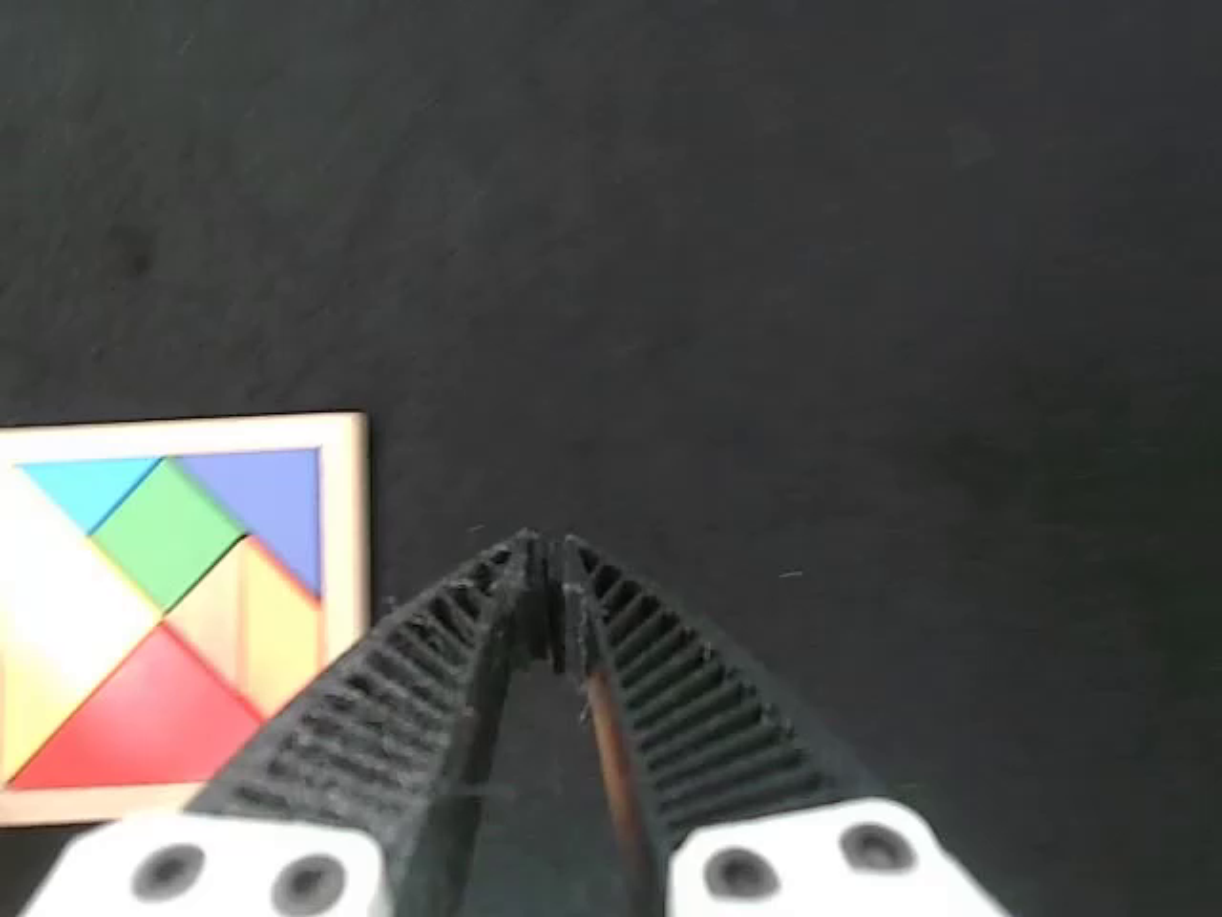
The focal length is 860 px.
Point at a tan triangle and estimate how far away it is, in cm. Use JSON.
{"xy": [205, 616], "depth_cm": 27.6}
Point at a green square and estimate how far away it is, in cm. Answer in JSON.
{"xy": [167, 533], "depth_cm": 27.7}
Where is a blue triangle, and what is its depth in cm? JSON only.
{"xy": [86, 488], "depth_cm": 27.8}
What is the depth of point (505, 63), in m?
0.29
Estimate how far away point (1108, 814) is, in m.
0.27
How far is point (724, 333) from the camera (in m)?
0.28
